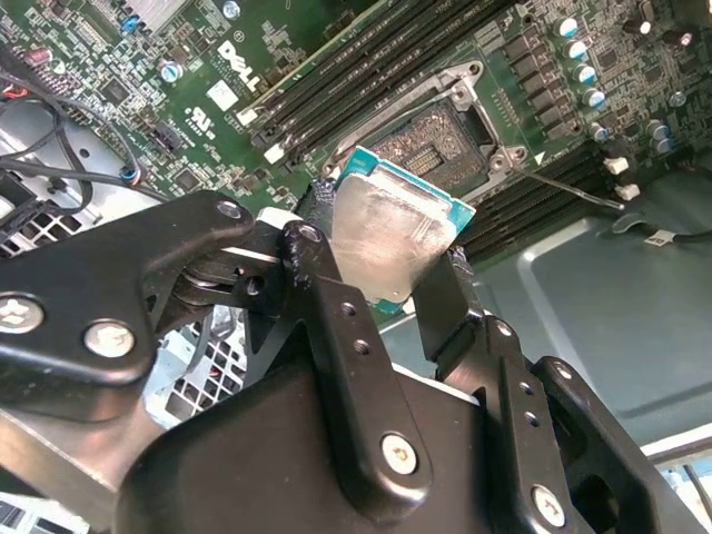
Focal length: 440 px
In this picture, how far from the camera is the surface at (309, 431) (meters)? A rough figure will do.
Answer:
0.07 meters
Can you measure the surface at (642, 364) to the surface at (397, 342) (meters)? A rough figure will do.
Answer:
0.15 meters
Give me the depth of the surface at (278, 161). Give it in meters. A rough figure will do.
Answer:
0.26 meters
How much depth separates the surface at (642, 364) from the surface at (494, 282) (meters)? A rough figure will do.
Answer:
0.09 meters
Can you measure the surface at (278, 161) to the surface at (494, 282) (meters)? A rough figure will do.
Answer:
0.16 meters
